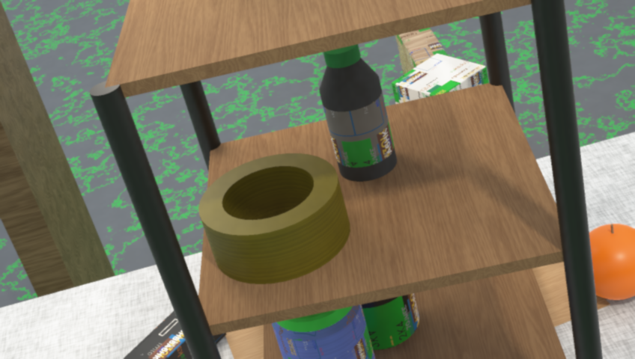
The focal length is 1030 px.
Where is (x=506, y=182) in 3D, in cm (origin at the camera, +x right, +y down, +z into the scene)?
(15.5, 0.2, 84.4)

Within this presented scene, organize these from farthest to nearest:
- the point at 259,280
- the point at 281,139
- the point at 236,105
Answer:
the point at 236,105 > the point at 281,139 > the point at 259,280

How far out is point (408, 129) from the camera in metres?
0.953

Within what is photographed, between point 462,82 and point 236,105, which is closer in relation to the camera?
point 462,82

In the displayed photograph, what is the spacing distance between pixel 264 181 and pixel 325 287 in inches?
4.91

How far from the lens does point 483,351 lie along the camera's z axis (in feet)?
3.231

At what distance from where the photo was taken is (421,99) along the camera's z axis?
99.6 cm

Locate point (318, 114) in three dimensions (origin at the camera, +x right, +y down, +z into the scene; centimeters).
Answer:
(0.4, -21.7, 339.9)

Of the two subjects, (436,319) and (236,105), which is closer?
(436,319)

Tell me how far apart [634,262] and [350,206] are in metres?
0.300

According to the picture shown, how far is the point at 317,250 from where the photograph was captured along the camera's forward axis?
31.33 inches

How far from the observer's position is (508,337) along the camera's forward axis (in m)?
0.993

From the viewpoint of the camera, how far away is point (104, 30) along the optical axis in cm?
450.7

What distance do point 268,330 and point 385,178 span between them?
275mm

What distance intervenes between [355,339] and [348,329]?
0.015m

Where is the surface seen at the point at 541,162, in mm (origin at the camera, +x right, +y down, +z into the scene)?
(273, -21, 1254)

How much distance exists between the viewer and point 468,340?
1002 millimetres

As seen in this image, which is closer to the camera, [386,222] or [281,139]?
[386,222]

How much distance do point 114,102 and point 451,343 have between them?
0.479m

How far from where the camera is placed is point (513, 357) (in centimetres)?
96.9

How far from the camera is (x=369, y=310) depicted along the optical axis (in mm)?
985

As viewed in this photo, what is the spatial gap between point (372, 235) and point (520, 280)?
29.5 centimetres

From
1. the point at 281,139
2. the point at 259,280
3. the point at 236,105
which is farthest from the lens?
the point at 236,105
